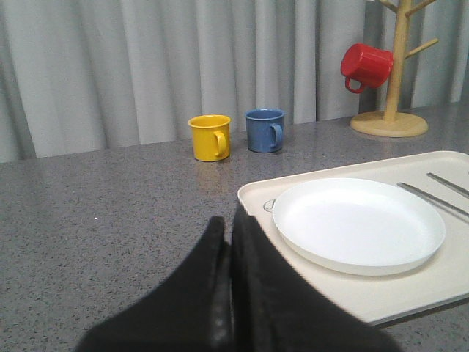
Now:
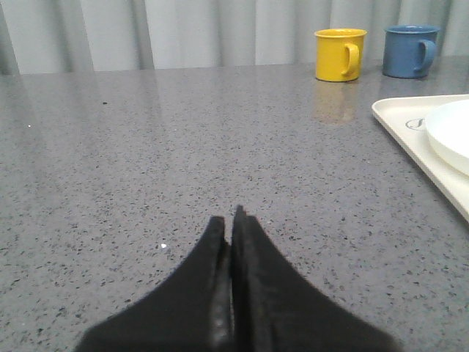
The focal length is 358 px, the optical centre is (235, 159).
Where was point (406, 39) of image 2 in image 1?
[260, 124]
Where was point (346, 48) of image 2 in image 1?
[215, 135]
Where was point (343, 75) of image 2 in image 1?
[216, 156]
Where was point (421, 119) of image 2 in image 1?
[274, 200]
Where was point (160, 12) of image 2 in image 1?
[38, 106]
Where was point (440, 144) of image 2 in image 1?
[281, 234]
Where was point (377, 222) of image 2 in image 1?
hidden
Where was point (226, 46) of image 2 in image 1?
[110, 130]
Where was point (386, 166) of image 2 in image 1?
hidden
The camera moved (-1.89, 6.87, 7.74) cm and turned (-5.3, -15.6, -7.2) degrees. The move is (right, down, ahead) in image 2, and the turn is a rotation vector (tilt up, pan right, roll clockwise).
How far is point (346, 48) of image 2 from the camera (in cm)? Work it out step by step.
Match in image 1: (215, 135)
Lens distortion: small
Without the rotation = (215, 135) rotated by (5.3, 15.6, 7.2) degrees = (319, 104)
Shift in y = 104 − 48 = 56 px
Pixels from centre = 104 − 159 = -55 px
Depth = (focal length × move down − pixels from centre × move ahead) / shift = (358 × 6.87 − (-55) × 7.74) / 56 = (2459.46 − (-425.7)) / 56 = 2885.16 / 56 = 51.5 cm
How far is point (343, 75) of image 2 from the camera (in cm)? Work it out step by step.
Match in image 1: (216, 156)
Lens distortion: small
Without the rotation = (216, 156) rotated by (5.3, 15.6, 7.2) degrees = (317, 126)
Shift in y = 126 − 75 = 51 px
Pixels from centre = 126 − 159 = -33 px
Depth = (focal length × move down − pixels from centre × move ahead) / shift = (358 × 6.87 − (-33) × 7.74) / 51 = (2459.46 − (-255.42)) / 51 = 2714.88 / 51 = 53.2 cm
